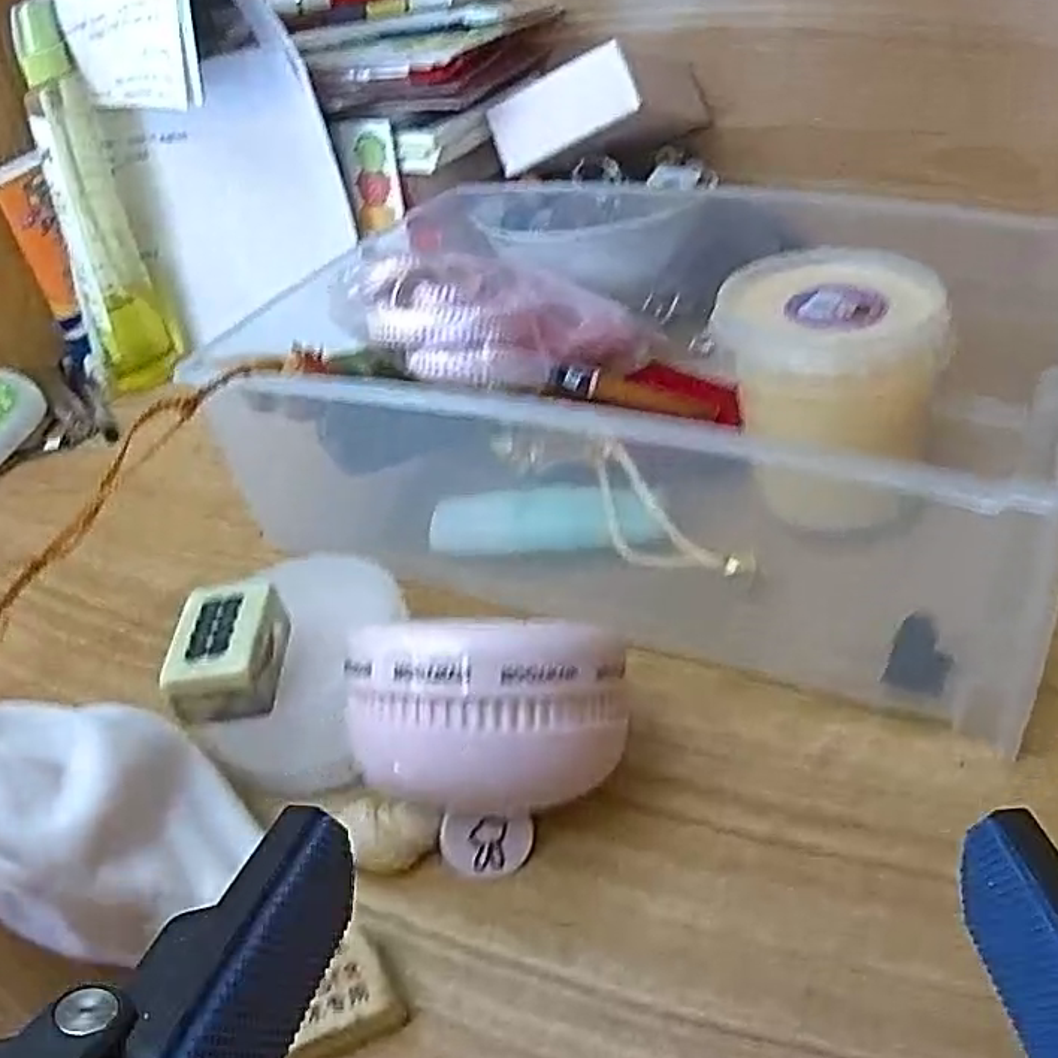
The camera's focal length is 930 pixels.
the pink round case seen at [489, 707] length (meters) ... 0.06
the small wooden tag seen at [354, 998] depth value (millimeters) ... 167
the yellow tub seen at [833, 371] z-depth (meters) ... 0.23
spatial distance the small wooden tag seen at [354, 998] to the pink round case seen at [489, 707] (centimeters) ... 7
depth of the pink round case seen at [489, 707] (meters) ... 0.17
